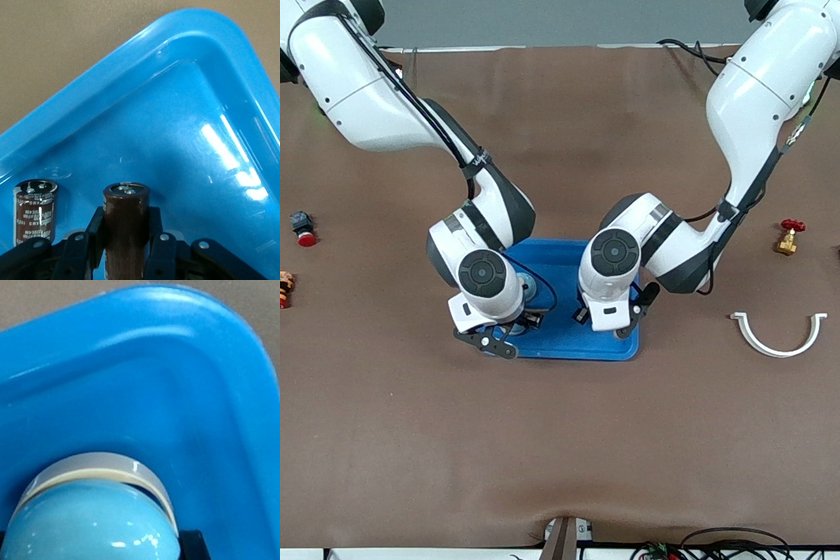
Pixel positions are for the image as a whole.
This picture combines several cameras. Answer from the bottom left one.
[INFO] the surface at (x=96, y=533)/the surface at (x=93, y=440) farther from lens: the surface at (x=93, y=440)
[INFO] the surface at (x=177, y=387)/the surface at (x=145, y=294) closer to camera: the surface at (x=145, y=294)
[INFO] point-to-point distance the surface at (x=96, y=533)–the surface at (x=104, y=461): 3.2 cm
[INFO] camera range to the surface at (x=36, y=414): 15.7 cm
